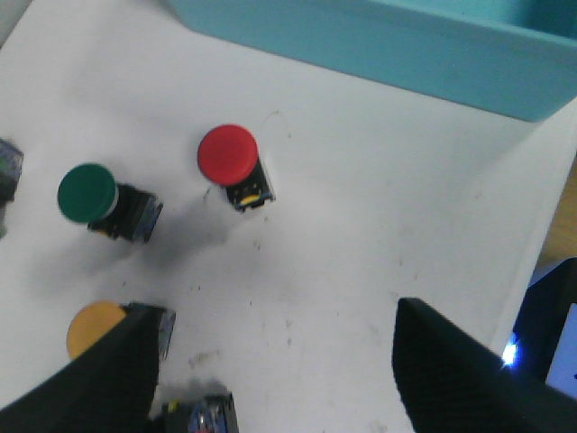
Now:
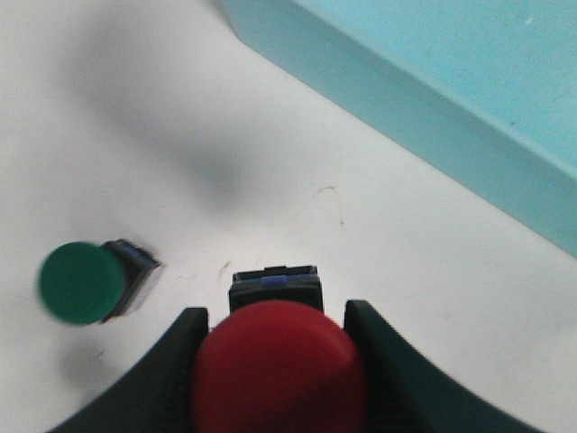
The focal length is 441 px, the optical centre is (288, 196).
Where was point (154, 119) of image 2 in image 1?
[134, 101]
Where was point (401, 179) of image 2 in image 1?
[326, 91]
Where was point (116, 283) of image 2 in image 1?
[114, 189]
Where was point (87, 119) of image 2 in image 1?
[88, 115]
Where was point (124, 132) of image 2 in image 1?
[115, 116]
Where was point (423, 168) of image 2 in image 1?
[340, 78]
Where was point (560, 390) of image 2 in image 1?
[499, 216]
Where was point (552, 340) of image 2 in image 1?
[479, 178]
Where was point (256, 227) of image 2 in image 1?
hidden
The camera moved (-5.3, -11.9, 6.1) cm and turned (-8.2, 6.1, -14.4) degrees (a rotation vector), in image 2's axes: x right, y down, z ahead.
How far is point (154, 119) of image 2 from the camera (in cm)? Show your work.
Same point in image 1: (134, 101)
Lens distortion: small
With the camera's turn undone = (134, 101) rotated by (8.2, -6.1, 14.4) degrees = (110, -18)
Parallax in y = -18 - 119 = -137 px
Pixels from centre = -18 - 196 = -214 px
Depth = (focal length * move down - pixels from centre * move ahead) / parallax = (441 * (-11.9) - (-214) * 6.1) / (-137) = (-5247.9 - (-1305.4)) / (-137) = -3942.5 / (-137) = 28.8 cm
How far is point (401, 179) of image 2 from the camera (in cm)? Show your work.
Same point in image 1: (326, 91)
Lens distortion: small
With the camera's turn undone = (326, 91) rotated by (8.2, -6.1, 14.4) degrees = (314, 31)
Parallax in y = 31 - 179 = -148 px
Pixels from centre = 31 - 196 = -165 px
Depth = (focal length * move down - pixels from centre * move ahead) / parallax = (441 * (-11.9) - (-165) * 6.1) / (-148) = (-5247.9 - (-1006.5)) / (-148) = -4241.4 / (-148) = 28.7 cm
